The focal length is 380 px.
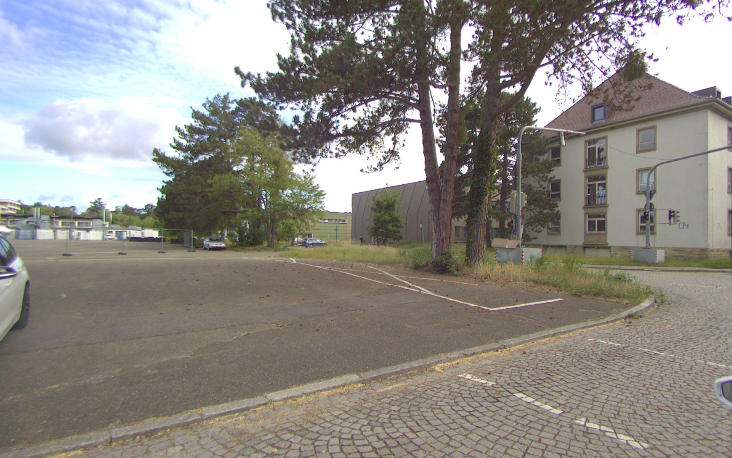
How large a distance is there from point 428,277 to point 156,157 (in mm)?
40786

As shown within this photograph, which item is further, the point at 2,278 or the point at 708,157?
the point at 708,157

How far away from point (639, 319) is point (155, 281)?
425 inches

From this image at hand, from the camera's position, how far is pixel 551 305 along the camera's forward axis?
7960 mm

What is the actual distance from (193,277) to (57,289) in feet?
9.75

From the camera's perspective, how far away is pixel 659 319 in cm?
718

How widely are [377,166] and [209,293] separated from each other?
13726mm

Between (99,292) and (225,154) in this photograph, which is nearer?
(99,292)

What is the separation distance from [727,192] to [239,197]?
151 ft

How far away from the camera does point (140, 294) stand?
794 centimetres

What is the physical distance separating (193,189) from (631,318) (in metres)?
44.0

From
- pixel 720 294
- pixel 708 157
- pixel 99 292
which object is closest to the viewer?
pixel 99 292

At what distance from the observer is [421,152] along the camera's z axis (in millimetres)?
15182

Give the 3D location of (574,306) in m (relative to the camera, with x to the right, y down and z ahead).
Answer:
(4.44, 1.54, 8.10)

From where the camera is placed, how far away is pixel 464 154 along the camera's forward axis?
38893 mm

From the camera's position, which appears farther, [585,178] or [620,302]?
[585,178]

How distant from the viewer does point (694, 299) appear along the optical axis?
9597 millimetres

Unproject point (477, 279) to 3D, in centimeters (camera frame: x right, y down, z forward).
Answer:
(335, 143, 1159)

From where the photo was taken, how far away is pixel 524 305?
802 cm

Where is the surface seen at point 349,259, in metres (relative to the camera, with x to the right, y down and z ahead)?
(-0.97, 1.33, 18.44)

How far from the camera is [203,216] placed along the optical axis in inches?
1830

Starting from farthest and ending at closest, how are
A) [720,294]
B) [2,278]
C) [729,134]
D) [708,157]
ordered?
1. [729,134]
2. [708,157]
3. [720,294]
4. [2,278]

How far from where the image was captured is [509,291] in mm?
9740
